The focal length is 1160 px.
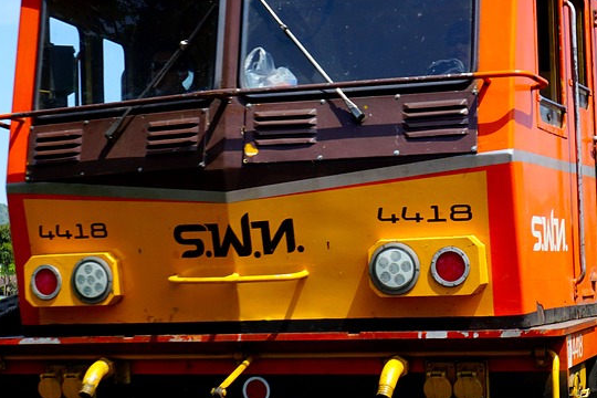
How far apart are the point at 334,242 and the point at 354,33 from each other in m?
1.04

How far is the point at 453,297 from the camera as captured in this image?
17.8 ft

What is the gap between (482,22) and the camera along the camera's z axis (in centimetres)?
561

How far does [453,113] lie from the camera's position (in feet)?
17.8

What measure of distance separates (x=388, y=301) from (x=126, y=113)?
5.43ft

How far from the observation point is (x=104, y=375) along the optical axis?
594 cm

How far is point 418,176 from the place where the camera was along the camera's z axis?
545 centimetres

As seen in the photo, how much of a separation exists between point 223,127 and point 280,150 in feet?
1.01

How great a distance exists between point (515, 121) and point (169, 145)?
5.53 feet

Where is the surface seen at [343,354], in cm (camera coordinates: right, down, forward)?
(22, 75, 558)

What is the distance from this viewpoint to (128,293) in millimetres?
6060

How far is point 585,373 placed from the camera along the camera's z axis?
19.4 ft

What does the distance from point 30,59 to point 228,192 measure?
155 centimetres

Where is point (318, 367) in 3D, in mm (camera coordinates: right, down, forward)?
(101, 829, 5658)

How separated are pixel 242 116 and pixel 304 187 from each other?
47 centimetres

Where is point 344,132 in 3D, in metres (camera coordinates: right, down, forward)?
(0.22, -0.32, 5.53)

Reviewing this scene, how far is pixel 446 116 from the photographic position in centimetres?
544

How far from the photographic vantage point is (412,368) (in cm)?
549
